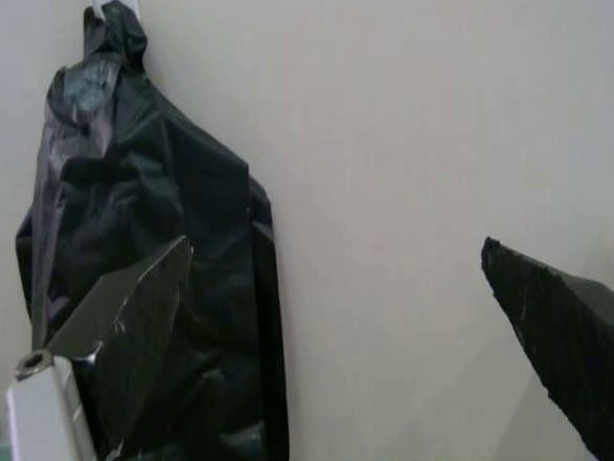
At which pixel can you see the bag, and how far away, in cm? column 144, row 176, 32 cm
I need to know if pixel column 582, row 145 is closer than 19 cm to the camera. no
